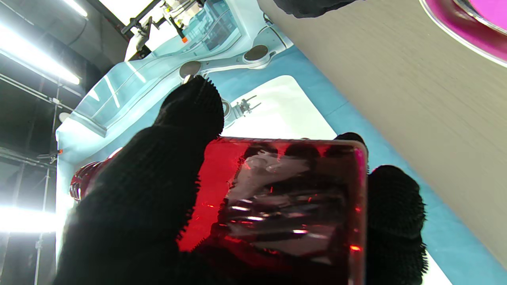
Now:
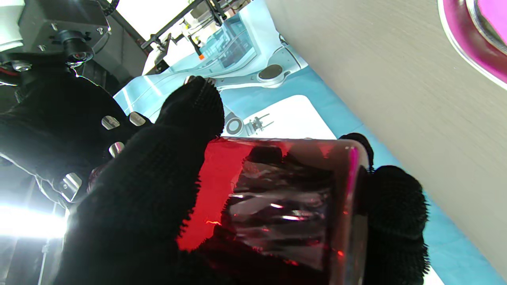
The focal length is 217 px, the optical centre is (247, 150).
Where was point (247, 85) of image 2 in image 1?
[233, 67]
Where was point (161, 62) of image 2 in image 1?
[143, 48]
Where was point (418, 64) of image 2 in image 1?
[396, 34]
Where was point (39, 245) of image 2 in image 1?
[32, 241]
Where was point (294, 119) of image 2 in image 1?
[282, 100]
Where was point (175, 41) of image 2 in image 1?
[156, 25]
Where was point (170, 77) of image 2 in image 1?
[154, 62]
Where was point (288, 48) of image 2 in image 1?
[273, 27]
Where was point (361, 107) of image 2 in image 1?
[345, 83]
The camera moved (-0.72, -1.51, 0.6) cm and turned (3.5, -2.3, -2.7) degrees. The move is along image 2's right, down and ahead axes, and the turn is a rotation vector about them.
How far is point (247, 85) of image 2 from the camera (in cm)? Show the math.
Match in image 1: (233, 67)
Lens distortion: small
Without the rotation = (233, 67) rotated by (-3.5, 2.3, 2.7) degrees = (245, 82)
Parallax in y = 82 − 85 = -3 px, too small to triangulate
Depth by eye ≈ 85.1 cm
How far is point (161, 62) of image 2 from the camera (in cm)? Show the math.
Match in image 1: (143, 48)
Lens distortion: small
Without the rotation = (143, 48) rotated by (-3.5, 2.3, 2.7) degrees = (160, 61)
Parallax in x = 160 − 161 = -1 px, too small to triangulate
Depth by eye ≈ 187.4 cm
